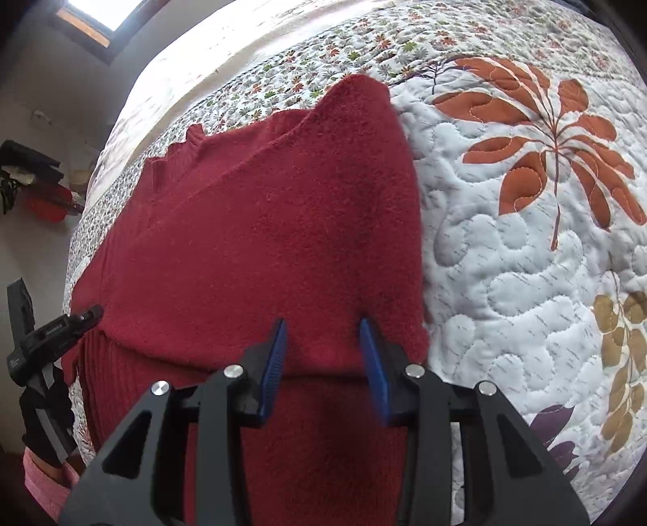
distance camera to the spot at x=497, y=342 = 3.3 in
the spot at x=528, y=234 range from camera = 3.3 in
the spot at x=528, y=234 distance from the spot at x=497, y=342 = 2.0 in
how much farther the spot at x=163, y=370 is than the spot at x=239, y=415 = 3.8 in
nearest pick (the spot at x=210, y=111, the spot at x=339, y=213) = the spot at x=339, y=213
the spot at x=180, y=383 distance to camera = 5.8 in
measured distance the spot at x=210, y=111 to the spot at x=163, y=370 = 12.2 in
